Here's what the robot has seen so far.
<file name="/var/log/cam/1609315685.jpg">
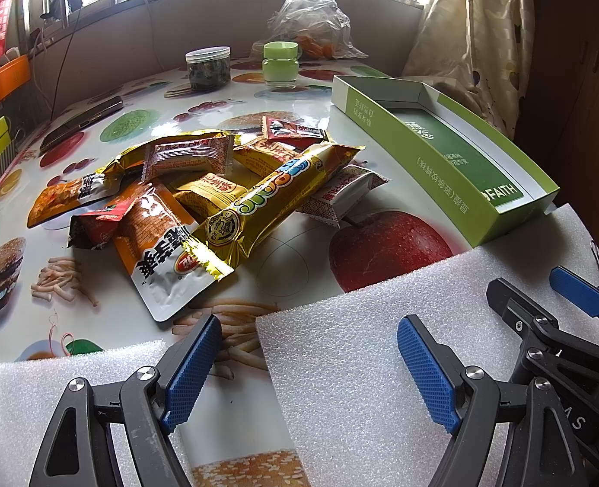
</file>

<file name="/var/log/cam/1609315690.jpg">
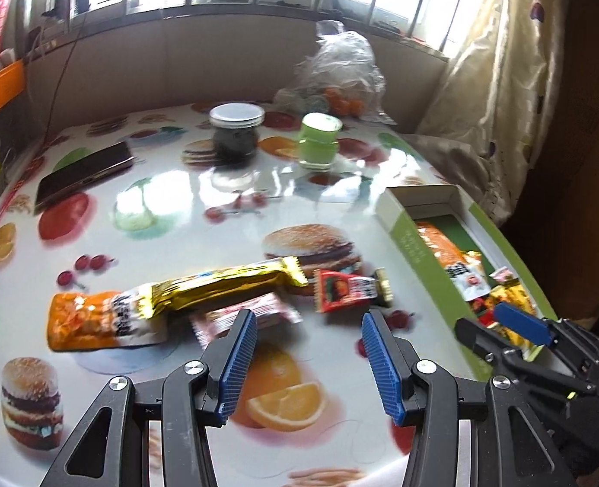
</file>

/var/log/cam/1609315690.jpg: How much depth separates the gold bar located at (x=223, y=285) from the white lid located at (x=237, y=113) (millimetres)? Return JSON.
{"answer_mm": 120}
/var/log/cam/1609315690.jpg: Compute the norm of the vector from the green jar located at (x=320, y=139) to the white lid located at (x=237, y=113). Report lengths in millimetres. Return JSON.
{"answer_mm": 114}
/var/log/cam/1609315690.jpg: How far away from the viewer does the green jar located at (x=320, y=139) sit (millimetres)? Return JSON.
{"answer_mm": 320}
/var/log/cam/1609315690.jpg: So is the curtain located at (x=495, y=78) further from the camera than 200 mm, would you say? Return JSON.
{"answer": true}
